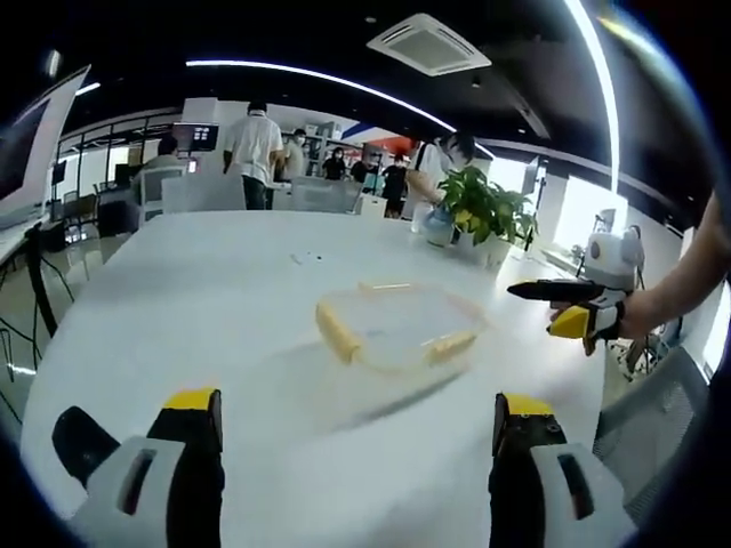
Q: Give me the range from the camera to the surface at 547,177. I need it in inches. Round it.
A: 153 inches
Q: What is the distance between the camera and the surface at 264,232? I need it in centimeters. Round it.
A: 65 centimeters
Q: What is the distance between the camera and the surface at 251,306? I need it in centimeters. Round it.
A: 31 centimeters
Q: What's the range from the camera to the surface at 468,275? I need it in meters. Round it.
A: 0.63 meters
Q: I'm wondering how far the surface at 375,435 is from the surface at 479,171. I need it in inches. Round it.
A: 36 inches
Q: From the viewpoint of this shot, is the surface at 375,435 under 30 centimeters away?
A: yes
